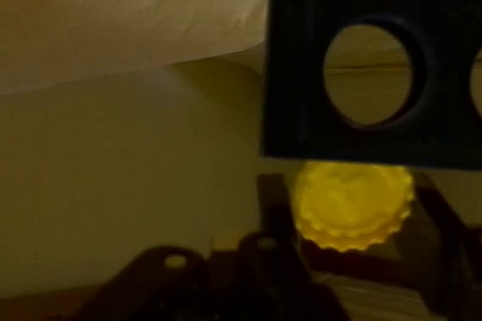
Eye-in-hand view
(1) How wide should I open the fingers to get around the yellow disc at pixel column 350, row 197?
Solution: 21 mm
